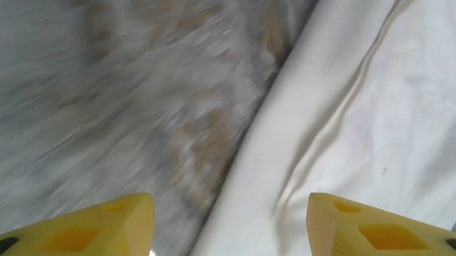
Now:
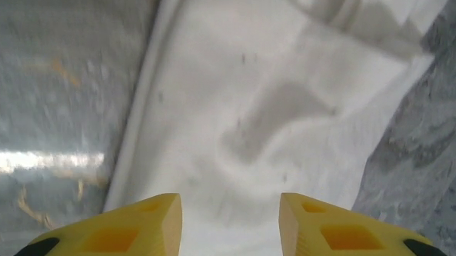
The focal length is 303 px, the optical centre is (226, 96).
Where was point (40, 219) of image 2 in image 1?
out of view
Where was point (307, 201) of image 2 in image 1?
on the gripper
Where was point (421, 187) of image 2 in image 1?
out of view
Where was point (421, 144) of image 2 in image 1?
out of view
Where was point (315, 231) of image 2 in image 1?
on the gripper
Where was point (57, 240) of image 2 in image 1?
on the gripper
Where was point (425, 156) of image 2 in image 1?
out of view
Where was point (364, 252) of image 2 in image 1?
on the gripper
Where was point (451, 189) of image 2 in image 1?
out of view
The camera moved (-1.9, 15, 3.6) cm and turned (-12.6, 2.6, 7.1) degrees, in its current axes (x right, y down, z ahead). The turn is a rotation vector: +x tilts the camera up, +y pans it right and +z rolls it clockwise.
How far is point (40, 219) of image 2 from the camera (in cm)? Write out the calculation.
Same point in image 1: out of view, so can't triangulate
Depth by eye ~ 14.2 cm
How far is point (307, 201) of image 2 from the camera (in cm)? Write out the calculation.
Same point in image 1: it moves with the camera, so can't triangulate
Depth by eye ~ 8.3 cm
